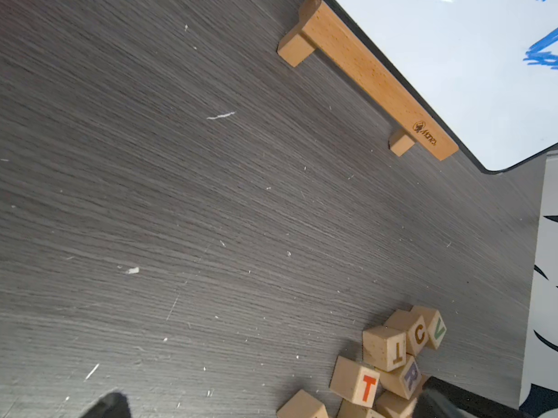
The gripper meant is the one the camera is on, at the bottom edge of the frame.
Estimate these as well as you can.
Query: Looking at the image, how far left or right of the fingertips is the wooden stand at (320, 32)?
(A) 1.5 inches left
(B) 1.5 inches right
Result: (B)
Query: how far in front of the tool tip is the wooden stand, along the approach
(A) 27.7 inches
(B) 11.2 inches
(C) 7.1 inches
(D) 17.6 inches
Result: (C)
